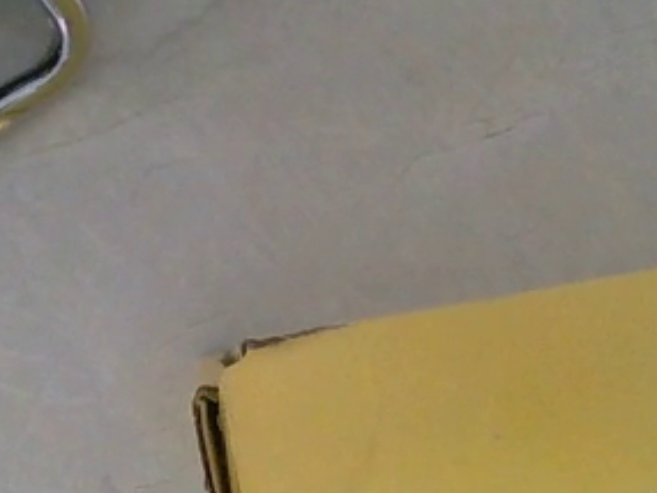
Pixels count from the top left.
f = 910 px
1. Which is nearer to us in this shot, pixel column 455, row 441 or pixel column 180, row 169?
Pixel column 455, row 441
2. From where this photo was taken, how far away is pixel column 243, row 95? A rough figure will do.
Around 237 millimetres
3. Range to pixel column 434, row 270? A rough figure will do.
Around 239 millimetres
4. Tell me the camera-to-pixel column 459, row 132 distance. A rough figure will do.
Around 244 millimetres
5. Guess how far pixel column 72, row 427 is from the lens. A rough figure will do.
Around 223 millimetres
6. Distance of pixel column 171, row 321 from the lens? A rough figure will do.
Around 229 millimetres
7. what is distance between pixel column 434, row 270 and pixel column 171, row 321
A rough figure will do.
Around 69 millimetres
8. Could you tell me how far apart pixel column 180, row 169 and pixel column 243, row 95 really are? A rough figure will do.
Around 25 millimetres
